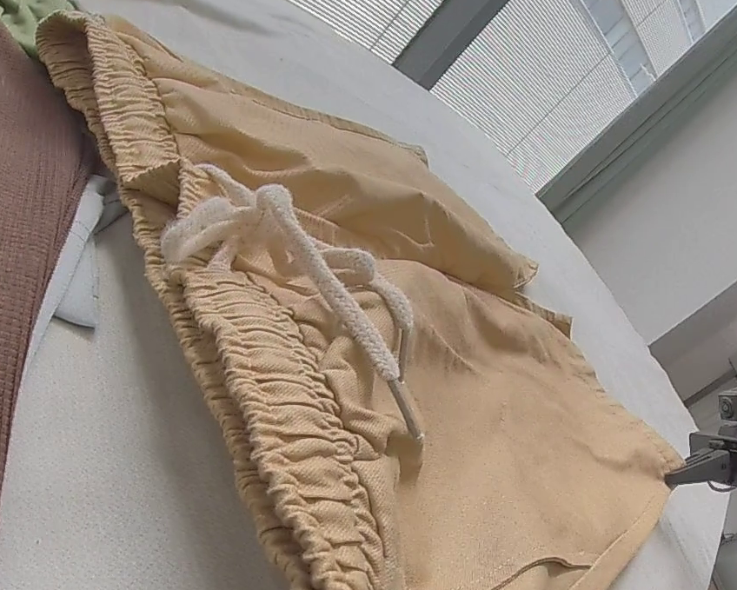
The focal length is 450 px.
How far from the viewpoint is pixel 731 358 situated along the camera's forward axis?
199.7 centimetres

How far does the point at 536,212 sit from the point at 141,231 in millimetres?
1125

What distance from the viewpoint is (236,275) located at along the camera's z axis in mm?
132

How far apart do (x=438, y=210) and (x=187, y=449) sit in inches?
9.10

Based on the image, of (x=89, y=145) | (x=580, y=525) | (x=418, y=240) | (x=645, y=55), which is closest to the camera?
(x=89, y=145)

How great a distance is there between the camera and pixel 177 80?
8.05 inches

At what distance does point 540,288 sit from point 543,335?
0.170 metres

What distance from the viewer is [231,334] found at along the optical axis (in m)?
0.109

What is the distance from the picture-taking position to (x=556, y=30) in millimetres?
1505

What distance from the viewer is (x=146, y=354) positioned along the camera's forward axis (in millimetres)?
153

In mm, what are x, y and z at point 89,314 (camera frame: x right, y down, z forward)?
(-100, 4, 146)

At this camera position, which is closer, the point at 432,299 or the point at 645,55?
the point at 432,299

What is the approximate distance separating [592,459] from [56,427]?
347 millimetres

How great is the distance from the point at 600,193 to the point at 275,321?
2273mm

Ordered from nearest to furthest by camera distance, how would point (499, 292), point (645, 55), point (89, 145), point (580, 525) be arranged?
point (89, 145), point (580, 525), point (499, 292), point (645, 55)

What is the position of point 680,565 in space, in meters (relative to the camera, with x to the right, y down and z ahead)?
(0.336, 0.263, 0.358)

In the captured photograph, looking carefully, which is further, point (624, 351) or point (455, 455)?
point (624, 351)

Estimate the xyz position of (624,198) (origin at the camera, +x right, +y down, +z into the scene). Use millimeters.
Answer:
(1185, -488, 1976)

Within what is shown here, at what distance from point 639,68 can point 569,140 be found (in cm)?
44.6

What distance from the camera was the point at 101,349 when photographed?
141mm

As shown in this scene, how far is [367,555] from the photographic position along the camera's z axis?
0.081 meters

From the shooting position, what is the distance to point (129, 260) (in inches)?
7.06

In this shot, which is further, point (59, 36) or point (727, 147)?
point (727, 147)
